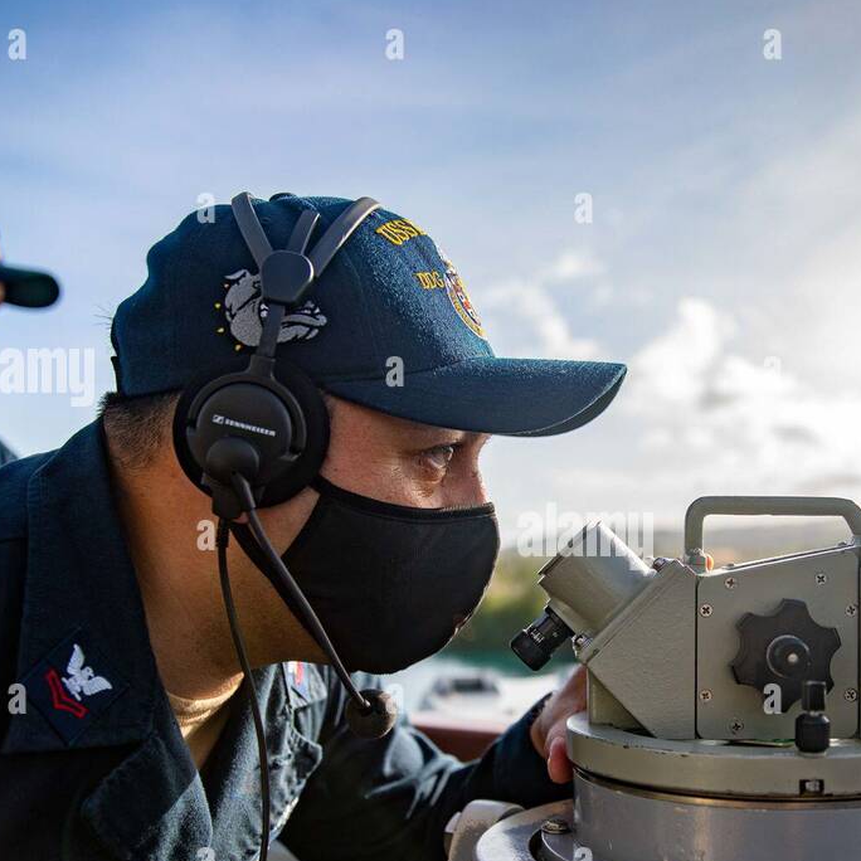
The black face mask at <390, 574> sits 71.5 cm from the camera.
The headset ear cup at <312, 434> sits 68.5 cm from the camera.
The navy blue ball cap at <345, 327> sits 69.9 cm from the camera.
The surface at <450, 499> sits 73.3 cm from the camera.
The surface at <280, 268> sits 67.4 cm from the camera.
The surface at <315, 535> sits 70.3 cm from the camera.
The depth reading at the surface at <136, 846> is 70.8 cm.
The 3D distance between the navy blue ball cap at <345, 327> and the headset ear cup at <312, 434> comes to 6.3 cm.
